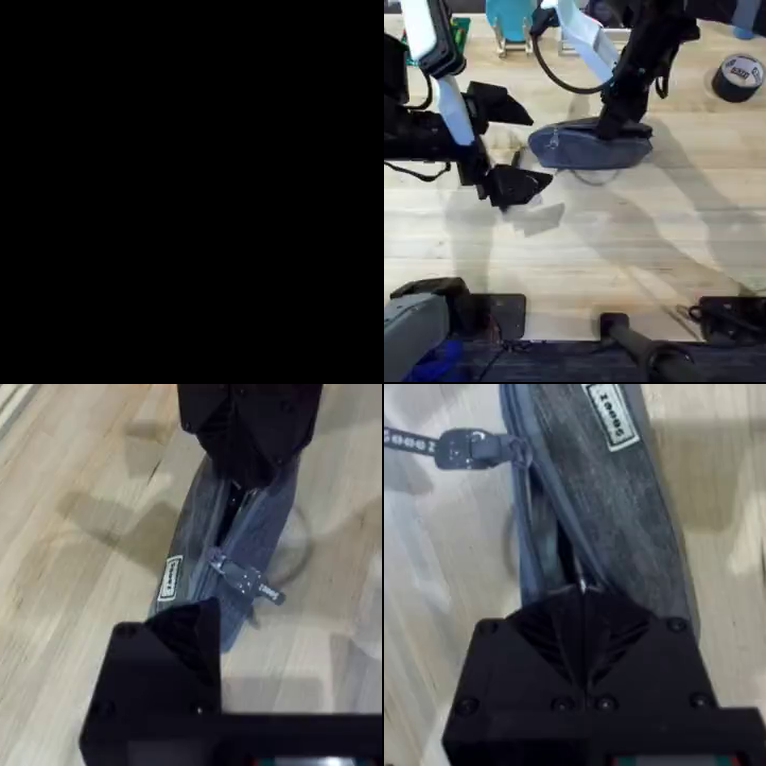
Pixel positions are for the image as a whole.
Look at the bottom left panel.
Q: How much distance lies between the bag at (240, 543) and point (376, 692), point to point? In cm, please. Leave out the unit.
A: 17.2
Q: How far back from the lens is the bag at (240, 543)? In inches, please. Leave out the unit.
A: 10.6
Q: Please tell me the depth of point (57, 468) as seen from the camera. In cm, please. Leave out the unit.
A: 40.1
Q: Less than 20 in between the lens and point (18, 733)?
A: Yes.
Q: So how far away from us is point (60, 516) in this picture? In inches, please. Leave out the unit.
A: 15.0
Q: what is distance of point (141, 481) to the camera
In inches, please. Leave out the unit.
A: 15.3
